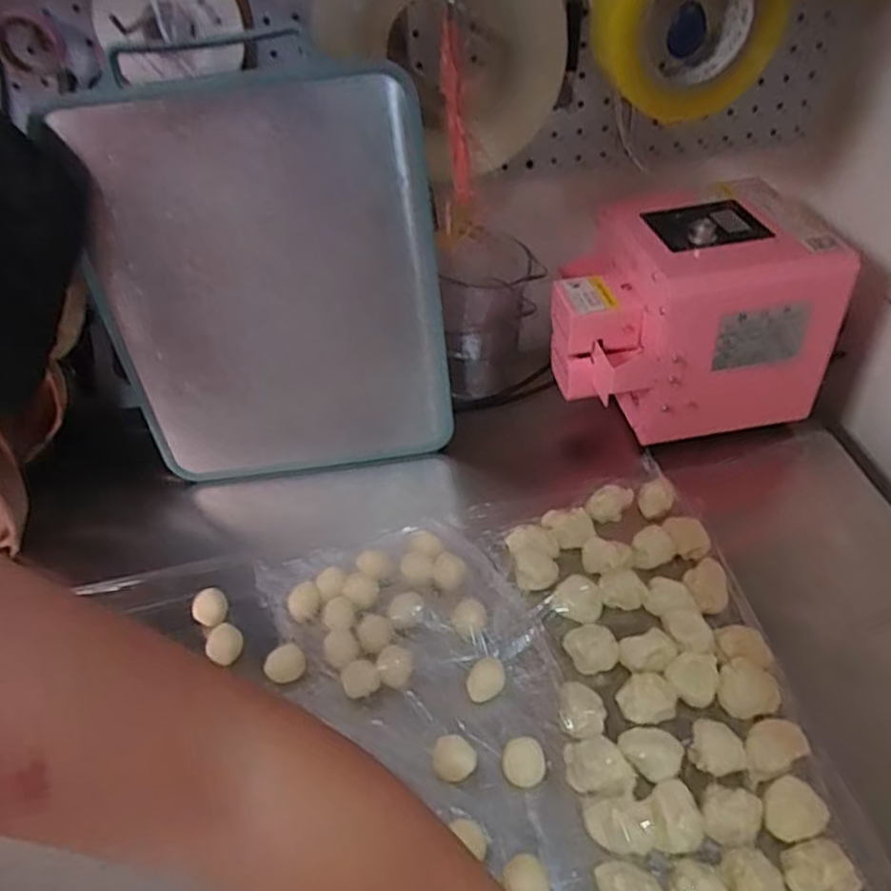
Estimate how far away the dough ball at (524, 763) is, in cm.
44.1
